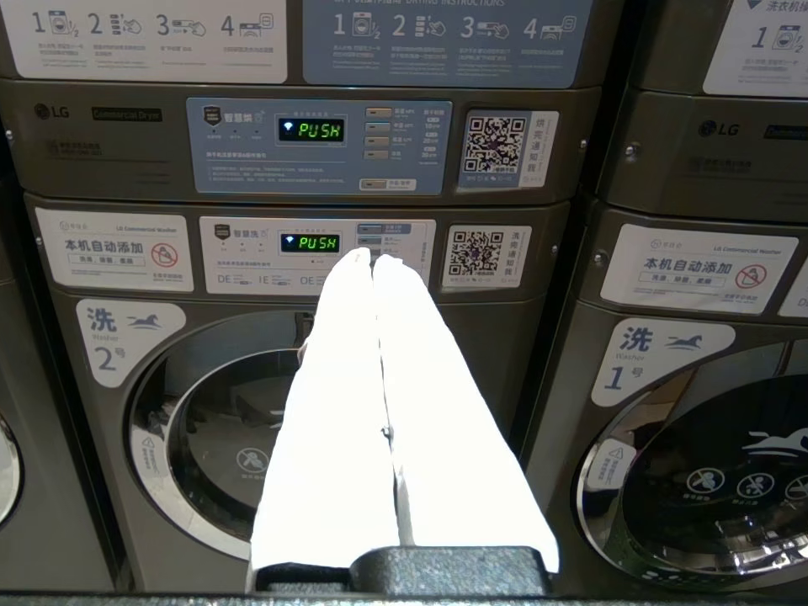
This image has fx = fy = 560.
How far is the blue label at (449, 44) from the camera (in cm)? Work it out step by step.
True span: about 28.2 cm
Edge pixels: (303, 44), (582, 44)
Apparent span = 582 - 303 = 279 px
Depth = focal length * true span / apparent span = 560 * 28.2 / 279 = 56.6 cm
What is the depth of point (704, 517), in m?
0.896
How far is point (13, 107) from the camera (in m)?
0.595
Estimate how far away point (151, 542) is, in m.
0.992
